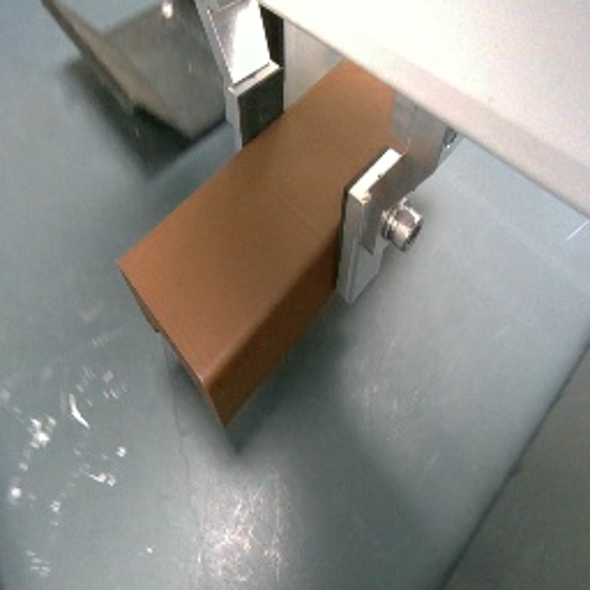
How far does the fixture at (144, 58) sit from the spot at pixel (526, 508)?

28.5 cm

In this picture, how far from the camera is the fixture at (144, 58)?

24.9 cm

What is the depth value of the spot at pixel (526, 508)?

12.2 cm

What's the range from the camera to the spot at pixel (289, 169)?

12.8 cm

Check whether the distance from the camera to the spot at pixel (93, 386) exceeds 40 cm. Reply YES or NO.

NO

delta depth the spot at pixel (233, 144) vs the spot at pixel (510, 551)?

10.6 cm

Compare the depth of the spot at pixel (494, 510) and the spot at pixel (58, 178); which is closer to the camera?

the spot at pixel (494, 510)

